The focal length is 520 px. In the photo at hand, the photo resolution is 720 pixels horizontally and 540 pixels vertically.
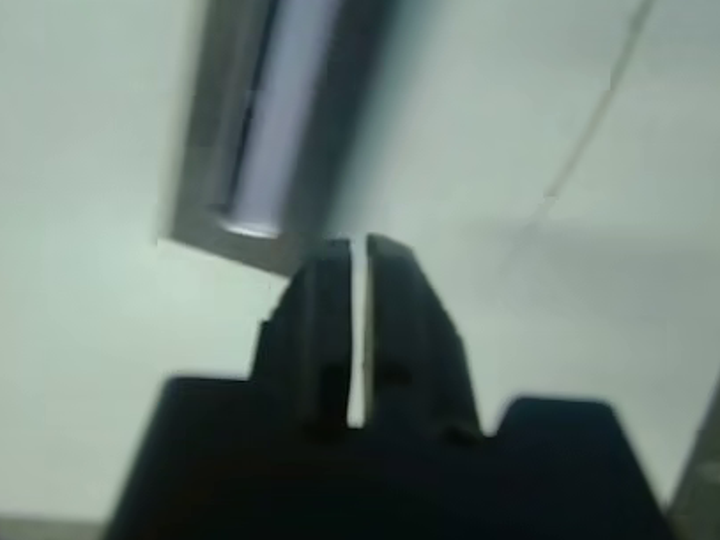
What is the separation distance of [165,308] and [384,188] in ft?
0.363

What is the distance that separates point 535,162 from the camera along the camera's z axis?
18.3 centimetres

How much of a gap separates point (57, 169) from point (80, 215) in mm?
19

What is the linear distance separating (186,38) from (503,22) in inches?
4.09

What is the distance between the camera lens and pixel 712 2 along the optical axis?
15.3 cm

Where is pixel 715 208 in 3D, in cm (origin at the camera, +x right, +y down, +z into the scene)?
(12.1, -2.1, 18.0)

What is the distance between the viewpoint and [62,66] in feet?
0.612

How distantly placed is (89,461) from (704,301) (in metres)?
0.297

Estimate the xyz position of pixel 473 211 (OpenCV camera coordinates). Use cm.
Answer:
(4.2, -2.1, 19.4)

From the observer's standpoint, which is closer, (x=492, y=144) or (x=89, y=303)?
(x=492, y=144)

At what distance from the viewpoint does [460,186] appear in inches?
7.51

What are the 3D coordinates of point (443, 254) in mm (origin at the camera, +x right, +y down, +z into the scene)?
(32, -6, 202)

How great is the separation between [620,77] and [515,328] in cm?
9.7

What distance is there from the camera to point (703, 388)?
0.695 ft

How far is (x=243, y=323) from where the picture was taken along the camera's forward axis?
0.750 ft

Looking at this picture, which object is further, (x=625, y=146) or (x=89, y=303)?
(x=89, y=303)

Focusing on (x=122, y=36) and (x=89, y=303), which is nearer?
(x=122, y=36)

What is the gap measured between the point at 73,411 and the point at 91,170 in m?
0.128

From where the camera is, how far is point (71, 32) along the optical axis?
182 mm

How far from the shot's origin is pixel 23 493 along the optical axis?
0.282 metres

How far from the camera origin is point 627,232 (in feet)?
0.620
